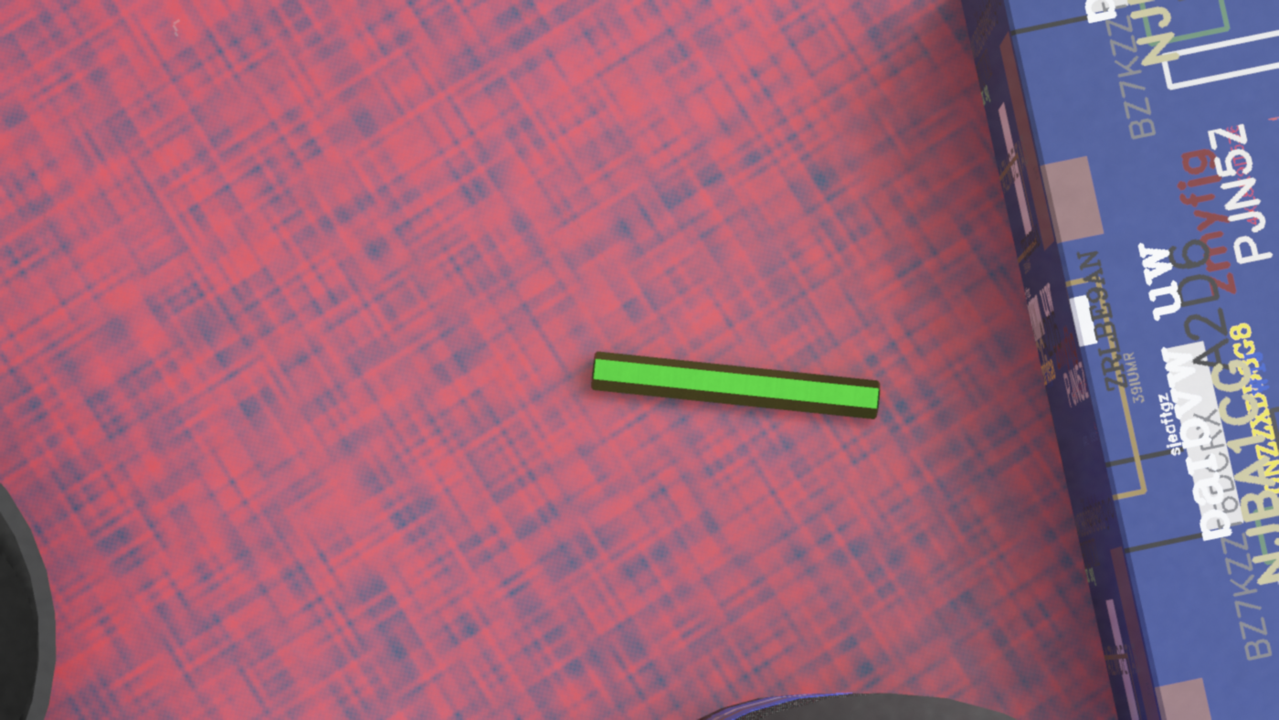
**Calculate the distance from the surface at (845, 612) to the surface at (960, 710). Give it in cm. Use a full sentence.**
The straight-line distance between the surface at (845, 612) and the surface at (960, 710) is 23.5 cm.

**Of the surface at (960, 710) and the surface at (1083, 409), which sits deeper in the scene? Use a full sentence.**
Of the surface at (960, 710) and the surface at (1083, 409), the one farther from the camera is the surface at (1083, 409).

**How much is the distance from the surface at (1252, 215) to the surface at (723, 31)? Give it in cm. Use a full sentence.**
The segment joining the surface at (1252, 215) and the surface at (723, 31) has a length of 12.1 cm.

